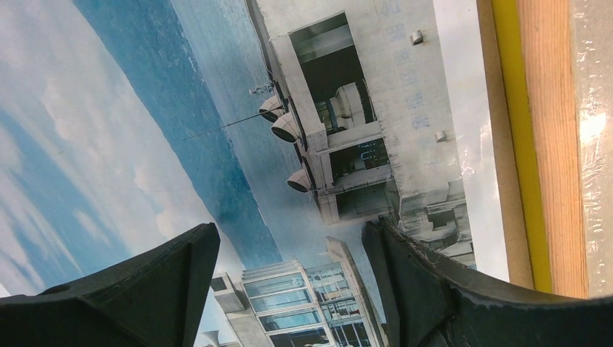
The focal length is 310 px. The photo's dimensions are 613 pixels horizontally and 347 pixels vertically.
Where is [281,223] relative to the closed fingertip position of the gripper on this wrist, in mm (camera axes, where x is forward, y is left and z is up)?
(7, 7, 2)

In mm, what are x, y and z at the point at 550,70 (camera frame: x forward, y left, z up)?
(104, -81, 36)

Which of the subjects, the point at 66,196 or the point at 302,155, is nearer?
the point at 302,155

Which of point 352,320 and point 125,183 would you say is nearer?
point 125,183

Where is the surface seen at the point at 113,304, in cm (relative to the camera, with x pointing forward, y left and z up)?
(7.1, 4.6, -2.9)

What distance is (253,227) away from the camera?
15.8cm

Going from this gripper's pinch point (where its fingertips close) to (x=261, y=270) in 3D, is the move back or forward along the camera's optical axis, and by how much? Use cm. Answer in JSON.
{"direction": "forward", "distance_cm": 2.0}

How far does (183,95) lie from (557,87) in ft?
0.47

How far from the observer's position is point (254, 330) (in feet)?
0.61

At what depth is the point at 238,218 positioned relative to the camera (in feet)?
0.51

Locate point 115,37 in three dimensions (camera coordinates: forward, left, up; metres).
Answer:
(0.127, 0.081, 0.057)

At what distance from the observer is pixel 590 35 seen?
0.372 ft

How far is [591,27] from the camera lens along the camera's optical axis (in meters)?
0.11

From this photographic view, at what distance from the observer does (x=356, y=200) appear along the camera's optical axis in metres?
0.15

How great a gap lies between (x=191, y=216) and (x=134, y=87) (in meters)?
0.07

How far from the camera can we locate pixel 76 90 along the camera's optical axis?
0.14 meters

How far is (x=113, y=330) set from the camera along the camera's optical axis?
0.07m

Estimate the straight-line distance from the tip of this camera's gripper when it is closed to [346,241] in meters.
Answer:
0.03

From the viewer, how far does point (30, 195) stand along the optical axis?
163 millimetres

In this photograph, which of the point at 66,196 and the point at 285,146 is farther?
the point at 66,196

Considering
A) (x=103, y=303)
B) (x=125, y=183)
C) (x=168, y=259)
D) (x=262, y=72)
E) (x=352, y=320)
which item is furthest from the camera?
(x=352, y=320)

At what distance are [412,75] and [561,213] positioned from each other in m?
0.08

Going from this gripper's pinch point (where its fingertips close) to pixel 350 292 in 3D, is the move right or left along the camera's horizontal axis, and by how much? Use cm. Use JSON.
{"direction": "right", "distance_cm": 2.9}

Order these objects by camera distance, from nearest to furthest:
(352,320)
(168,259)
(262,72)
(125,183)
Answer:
1. (168,259)
2. (262,72)
3. (125,183)
4. (352,320)

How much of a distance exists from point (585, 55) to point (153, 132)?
0.18m

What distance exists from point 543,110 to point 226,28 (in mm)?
122

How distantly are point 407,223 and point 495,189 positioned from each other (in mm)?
42
